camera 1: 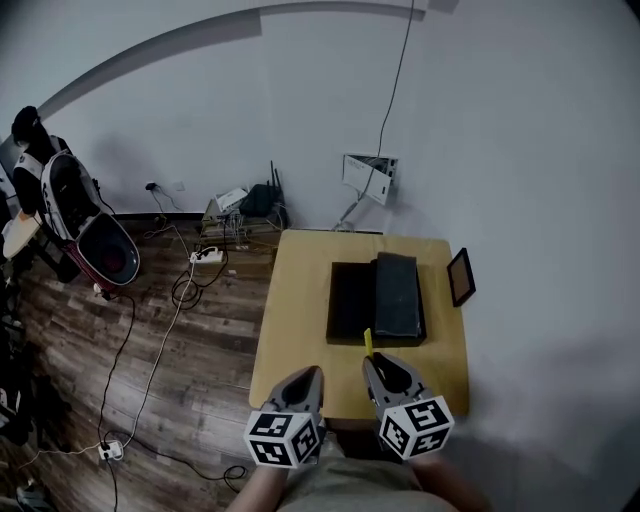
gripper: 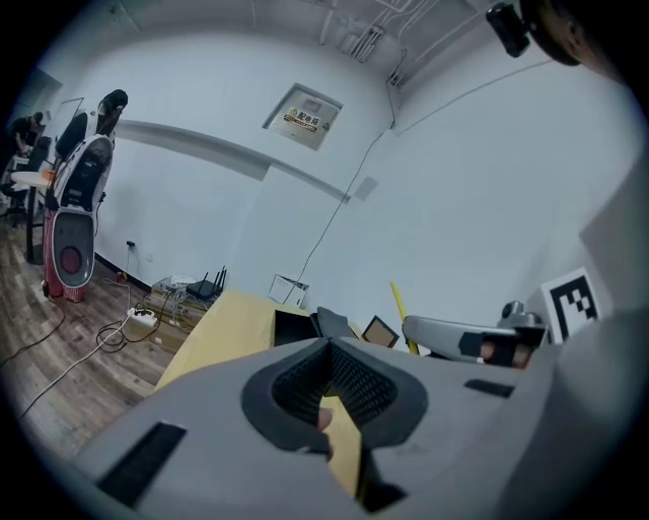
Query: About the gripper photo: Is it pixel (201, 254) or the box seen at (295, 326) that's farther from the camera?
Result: My answer is pixel (201, 254).
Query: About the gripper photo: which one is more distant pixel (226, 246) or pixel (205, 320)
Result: Pixel (226, 246).
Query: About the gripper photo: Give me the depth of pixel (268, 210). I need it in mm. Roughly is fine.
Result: Its depth is about 1053 mm.
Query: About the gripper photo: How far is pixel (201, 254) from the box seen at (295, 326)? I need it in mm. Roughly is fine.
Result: Somewhere around 1106 mm.
